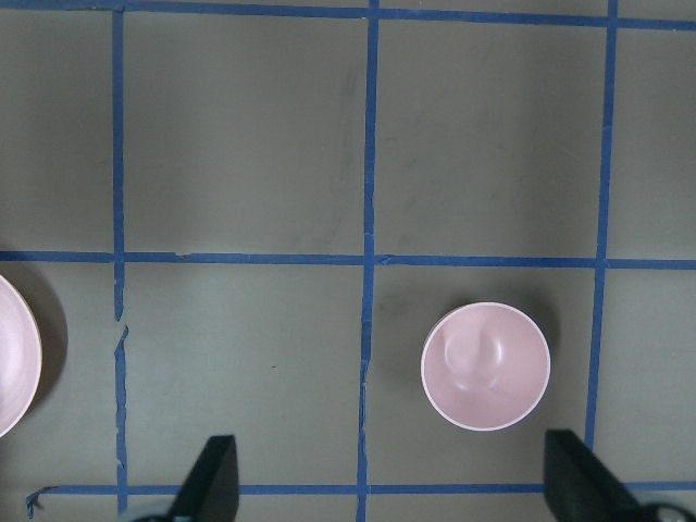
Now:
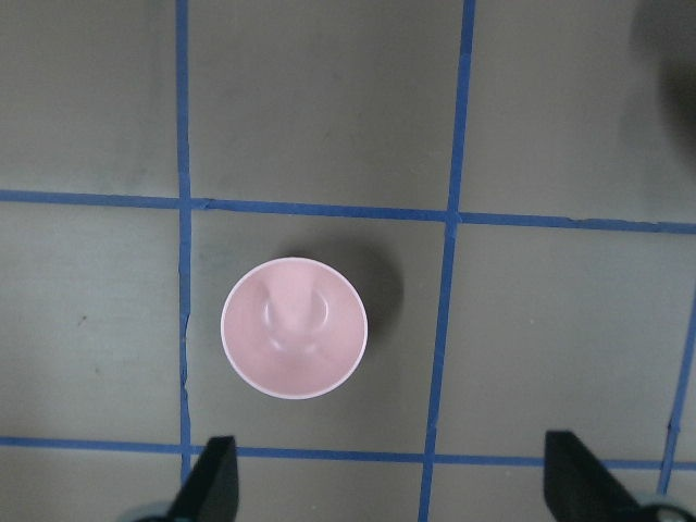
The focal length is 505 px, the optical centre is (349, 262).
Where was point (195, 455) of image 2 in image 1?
[370, 494]
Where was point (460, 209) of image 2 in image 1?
[607, 256]
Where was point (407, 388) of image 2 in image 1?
[565, 421]
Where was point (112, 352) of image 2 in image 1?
[298, 398]
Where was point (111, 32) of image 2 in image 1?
[311, 117]
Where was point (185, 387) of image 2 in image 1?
[363, 430]
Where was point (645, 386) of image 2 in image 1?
out of view
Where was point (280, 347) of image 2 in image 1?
[453, 386]
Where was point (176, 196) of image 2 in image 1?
[362, 253]
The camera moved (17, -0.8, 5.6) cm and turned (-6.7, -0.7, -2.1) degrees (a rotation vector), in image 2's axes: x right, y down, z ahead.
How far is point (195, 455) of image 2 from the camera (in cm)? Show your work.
In image 1: (370, 494)
Lens distortion: small
Corrected for the turn = (370, 494) rotated by (6.7, 0.7, 2.1) degrees = (368, 427)
Shift in x = 368 - 195 = 173 px
Pixels from centre = 368 - 349 = 19 px
Depth = (focal length * move right - pixels from centre * move ahead) / shift = (505 * 17 - 19 * 5.6) / 173 = (8585 - 106.4) / 173 = 8478.6 / 173 = 49.0 cm
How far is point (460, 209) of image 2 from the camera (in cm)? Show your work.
In image 1: (607, 256)
Lens distortion: small
Corrected for the turn = (607, 256) rotated by (6.7, 0.7, 2.1) degrees = (618, 206)
Shift in x = 618 - 460 = 158 px
Pixels from centre = 618 - 349 = 269 px
Depth = (focal length * move right - pixels from centre * move ahead) / shift = (505 * 17 - 269 * 5.6) / 158 = (8585 - 1506.4) / 158 = 7078.6 / 158 = 44.8 cm
